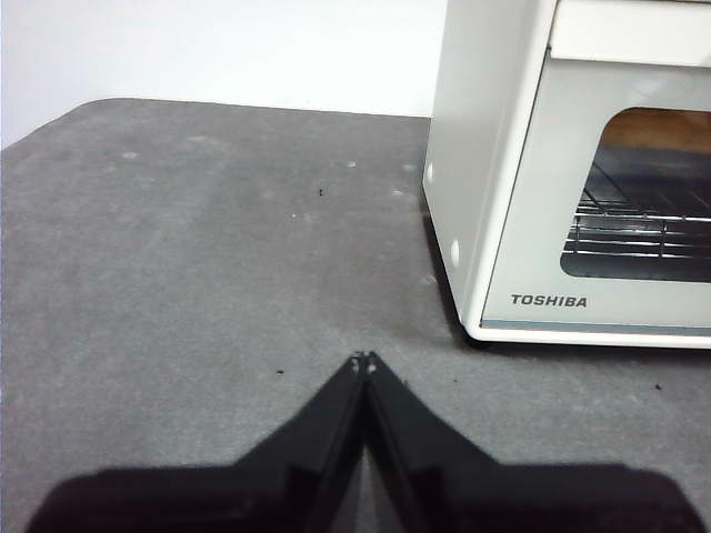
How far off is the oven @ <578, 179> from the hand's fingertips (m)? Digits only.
0.159
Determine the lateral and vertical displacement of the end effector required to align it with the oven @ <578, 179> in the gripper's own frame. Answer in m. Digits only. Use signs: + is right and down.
[0.096, -0.028]
